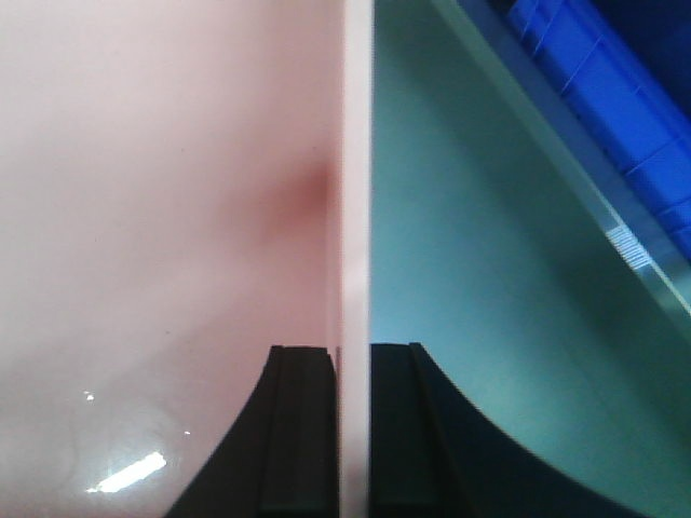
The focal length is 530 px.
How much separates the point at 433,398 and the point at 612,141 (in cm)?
84.1

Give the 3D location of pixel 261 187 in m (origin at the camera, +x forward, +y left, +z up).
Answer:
(0.184, 0.028, 0.018)

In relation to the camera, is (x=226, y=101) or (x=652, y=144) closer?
(x=226, y=101)

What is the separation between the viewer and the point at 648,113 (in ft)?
2.353

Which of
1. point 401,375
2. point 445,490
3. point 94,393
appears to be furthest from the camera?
point 94,393

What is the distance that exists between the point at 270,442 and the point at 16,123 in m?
0.154

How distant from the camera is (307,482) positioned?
7.2cm

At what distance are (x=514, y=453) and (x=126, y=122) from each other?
15.8 cm

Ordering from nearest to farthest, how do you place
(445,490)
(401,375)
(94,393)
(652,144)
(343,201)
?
1. (445,490)
2. (401,375)
3. (343,201)
4. (94,393)
5. (652,144)

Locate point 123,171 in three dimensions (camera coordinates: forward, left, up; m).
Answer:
(0.181, 0.074, 0.023)

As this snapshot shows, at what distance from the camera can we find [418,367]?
98 millimetres

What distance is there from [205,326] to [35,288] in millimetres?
57

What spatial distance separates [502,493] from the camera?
0.065m

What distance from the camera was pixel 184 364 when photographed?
0.181 meters

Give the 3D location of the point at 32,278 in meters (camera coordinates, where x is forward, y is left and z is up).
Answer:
(0.178, 0.102, -0.013)

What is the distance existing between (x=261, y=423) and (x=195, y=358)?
0.341 ft

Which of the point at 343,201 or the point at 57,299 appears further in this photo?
the point at 57,299

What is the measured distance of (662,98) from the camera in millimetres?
687

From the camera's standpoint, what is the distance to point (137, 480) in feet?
0.571

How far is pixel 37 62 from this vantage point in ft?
0.582

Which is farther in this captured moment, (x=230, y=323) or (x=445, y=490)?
(x=230, y=323)

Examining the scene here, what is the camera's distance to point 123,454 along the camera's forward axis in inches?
6.81

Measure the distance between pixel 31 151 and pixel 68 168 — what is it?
0.042 feet
